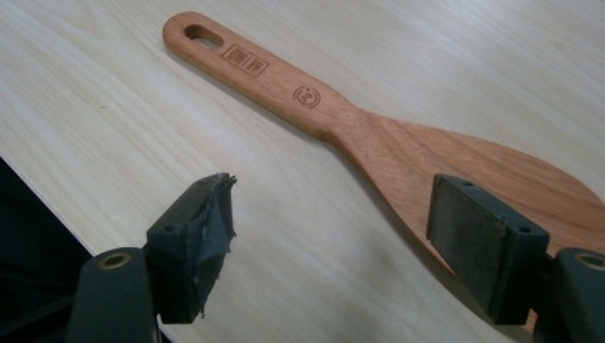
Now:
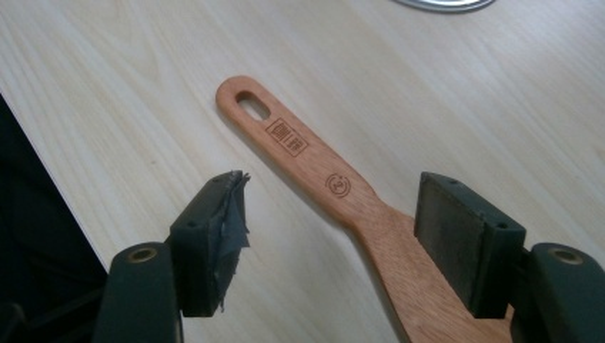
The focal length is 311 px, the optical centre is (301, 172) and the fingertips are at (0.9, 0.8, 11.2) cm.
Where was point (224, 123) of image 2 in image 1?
[175, 61]
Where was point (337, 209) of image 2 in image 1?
[310, 118]
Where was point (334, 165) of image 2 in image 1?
[299, 79]
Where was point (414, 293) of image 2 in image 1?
[408, 188]
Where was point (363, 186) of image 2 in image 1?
[333, 94]
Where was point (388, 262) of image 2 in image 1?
[375, 162]
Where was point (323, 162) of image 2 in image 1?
[286, 78]
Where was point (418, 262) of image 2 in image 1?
[406, 159]
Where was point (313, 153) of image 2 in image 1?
[274, 71]
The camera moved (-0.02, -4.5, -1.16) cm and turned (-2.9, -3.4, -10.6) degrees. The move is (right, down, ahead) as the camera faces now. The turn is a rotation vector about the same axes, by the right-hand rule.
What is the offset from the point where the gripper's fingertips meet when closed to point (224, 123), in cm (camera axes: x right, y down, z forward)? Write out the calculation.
Same point in image 1: (175, 61)
Lens distortion: small
Corrected for the turn = (175, 61) rotated by (2.9, 3.4, 10.6) degrees = (217, 26)
Disparity in y = 26 - 123 = -97 px
Pixels from centre = 26 - 172 = -146 px
Depth = (focal length * move down - pixels from centre * move ahead) / disparity = (311 * (-4.5) - (-146) * (-1.16)) / (-97) = (-1399.5 - 169.36) / (-97) = -1568.86 / (-97) = 16.2 cm
Right of the camera = (x - centre x) * depth / focal length = (224 - 301) * 16.2 / 311 = -4.0 cm
Down from the camera = (y - centre y) * depth / focal length = (123 - 172) * 16.2 / 311 = -2.6 cm
Offset = (right, down, depth) - fingertips = (-4.0, -2.6, 16.2) - (0.9, 0.8, 11.2) = (-4.9, -3.4, 5.0) cm
Between the fingers? no
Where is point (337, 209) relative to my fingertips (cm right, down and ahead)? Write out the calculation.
Same point in image 1: (310, 118)
Lens distortion: small
Corrected for the turn = (310, 118) rotated by (2.9, 3.4, 10.6) degrees = (340, 106)
Disparity in y = 106 - 209 = -103 px
Pixels from centre = 106 - 172 = -66 px
Depth = (focal length * move down - pixels from centre * move ahead) / disparity = (311 * (-4.5) - (-66) * (-1.16)) / (-103) = (-1399.5 - 76.56) / (-103) = -1476.06 / (-103) = 14.3 cm
Right of the camera = (x - centre x) * depth / focal length = (337 - 301) * 14.3 / 311 = 1.7 cm
Down from the camera = (y - centre y) * depth / focal length = (209 - 172) * 14.3 / 311 = 1.7 cm
Offset = (right, down, depth) - fingertips = (1.7, 1.7, 14.3) - (0.9, 0.8, 11.2) = (0.8, 0.9, 3.1) cm
Between the fingers? no
